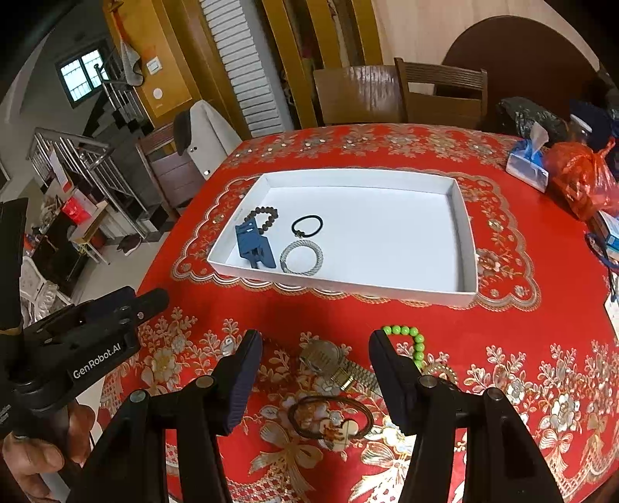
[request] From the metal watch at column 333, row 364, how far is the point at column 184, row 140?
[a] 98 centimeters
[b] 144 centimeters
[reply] a
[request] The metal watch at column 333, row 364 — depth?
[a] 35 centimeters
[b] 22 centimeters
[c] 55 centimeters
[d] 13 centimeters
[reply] b
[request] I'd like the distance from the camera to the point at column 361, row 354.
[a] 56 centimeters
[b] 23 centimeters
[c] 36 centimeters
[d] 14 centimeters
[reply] b
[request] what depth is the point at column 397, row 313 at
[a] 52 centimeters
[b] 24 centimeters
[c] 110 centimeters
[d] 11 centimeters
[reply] b
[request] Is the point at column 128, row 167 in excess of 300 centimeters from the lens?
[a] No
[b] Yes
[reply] a
